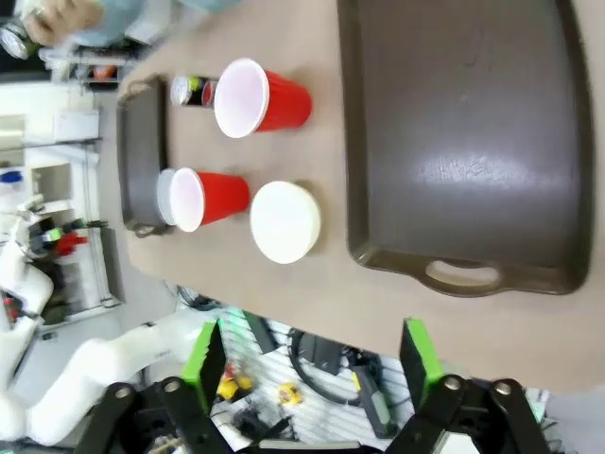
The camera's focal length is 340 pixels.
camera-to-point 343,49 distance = 38.3 cm
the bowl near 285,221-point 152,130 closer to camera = the bowl near 285,221
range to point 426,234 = 38.4 cm
